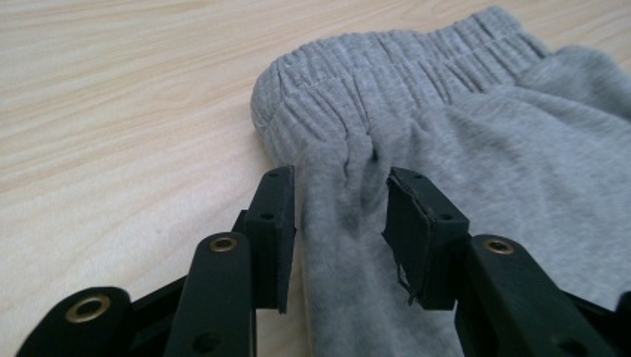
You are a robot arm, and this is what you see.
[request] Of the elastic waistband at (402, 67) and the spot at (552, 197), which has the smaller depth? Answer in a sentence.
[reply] When the elastic waistband at (402, 67) and the spot at (552, 197) are compared by distance to the camera, the closer is the spot at (552, 197).
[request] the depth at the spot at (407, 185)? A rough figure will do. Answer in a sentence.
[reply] The camera sees the spot at (407, 185) at a depth of 88 mm.
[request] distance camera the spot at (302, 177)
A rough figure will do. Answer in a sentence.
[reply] From the lens, the spot at (302, 177) is about 101 mm away.
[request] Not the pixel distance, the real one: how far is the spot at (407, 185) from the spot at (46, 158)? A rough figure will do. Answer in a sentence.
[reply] The segment joining the spot at (407, 185) and the spot at (46, 158) has a length of 147 mm.
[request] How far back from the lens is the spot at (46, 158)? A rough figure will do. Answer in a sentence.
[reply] The range from the camera to the spot at (46, 158) is 135 mm.
